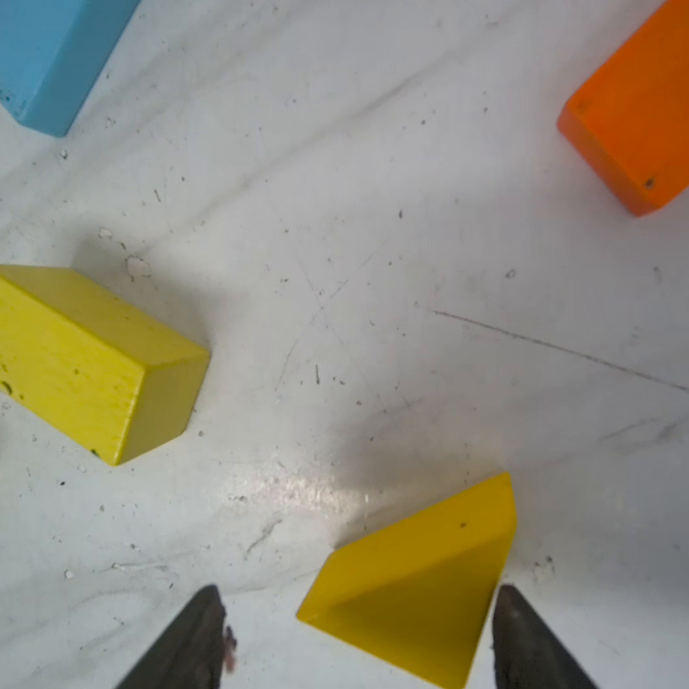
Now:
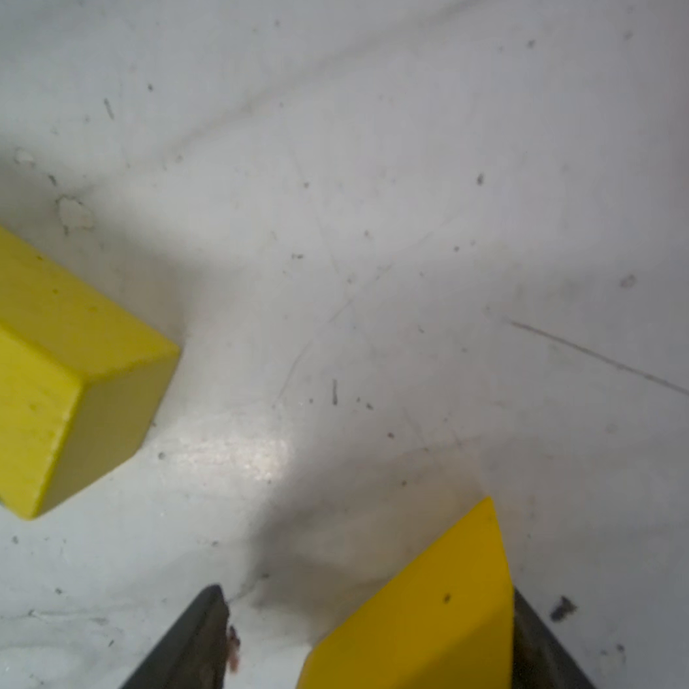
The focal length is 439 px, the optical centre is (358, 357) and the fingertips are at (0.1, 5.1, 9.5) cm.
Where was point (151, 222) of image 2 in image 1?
[187, 267]
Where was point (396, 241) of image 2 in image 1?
[349, 263]
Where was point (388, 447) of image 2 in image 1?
[358, 412]
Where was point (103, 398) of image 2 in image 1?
[159, 381]
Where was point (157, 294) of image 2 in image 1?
[193, 316]
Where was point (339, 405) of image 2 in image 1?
[321, 383]
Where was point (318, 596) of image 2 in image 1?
[319, 534]
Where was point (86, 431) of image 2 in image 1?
[149, 404]
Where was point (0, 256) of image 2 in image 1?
[92, 299]
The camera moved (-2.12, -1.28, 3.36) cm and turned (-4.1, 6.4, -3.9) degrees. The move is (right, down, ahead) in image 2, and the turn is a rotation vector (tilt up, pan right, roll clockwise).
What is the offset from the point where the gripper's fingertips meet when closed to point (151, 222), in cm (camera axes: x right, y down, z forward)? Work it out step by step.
In image 1: (187, 267)
Lens distortion: small
With the camera's turn undone = (187, 267) rotated by (4.1, -6.4, 3.9) degrees = (132, 214)
Disparity in x = 132 - 151 = -19 px
Pixels from centre = 132 - 358 = -226 px
Depth = (focal length * move right - pixels from centre * move ahead) / disparity = (439 * (-2.12) - (-226) * 3.36) / (-19) = (-930.68 - (-759.36)) / (-19) = -171.32 / (-19) = 9.0 cm
Right of the camera ≈ -4.2 cm
Down from the camera ≈ -2.6 cm
From the fingertips = (right, down, depth) - fingertips = (-4.2, -2.6, 9.0) - (0.1, 5.1, 9.5) = (-4.3, -7.7, -0.5) cm
Between the fingers? no
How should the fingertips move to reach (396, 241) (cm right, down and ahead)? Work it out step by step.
In image 1: (349, 263)
Lens distortion: small
With the camera's turn undone = (349, 263) rotated by (4.1, -6.4, 3.9) degrees = (307, 227)
Disparity in x = 307 - 396 = -89 px
Pixels from centre = 307 - 358 = -51 px
Depth = (focal length * move right - pixels from centre * move ahead) / disparity = (439 * (-2.12) - (-51) * 3.36) / (-89) = (-930.68 - (-171.36)) / (-89) = -759.32 / (-89) = 8.5 cm
Right of the camera ≈ 0.7 cm
Down from the camera ≈ -2.1 cm
From the fingertips = (right, down, depth) - fingertips = (0.7, -2.1, 8.5) - (0.1, 5.1, 9.5) = (0.6, -7.2, -1.0) cm
Between the fingers? no
